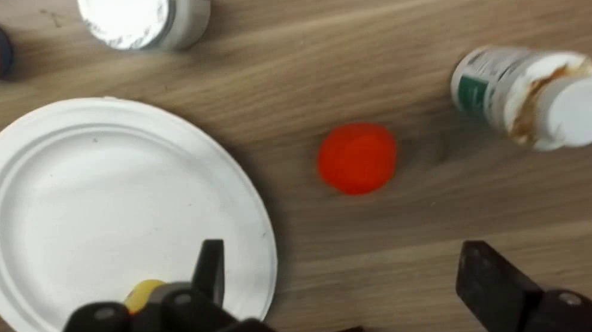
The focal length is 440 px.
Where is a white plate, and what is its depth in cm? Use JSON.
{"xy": [115, 217], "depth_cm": 31.3}
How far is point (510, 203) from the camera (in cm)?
28.8
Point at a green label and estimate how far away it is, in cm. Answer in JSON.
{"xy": [473, 94], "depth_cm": 23.1}
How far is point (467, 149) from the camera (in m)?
0.28
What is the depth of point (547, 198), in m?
0.28
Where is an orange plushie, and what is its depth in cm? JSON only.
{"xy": [357, 158], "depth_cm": 24.1}
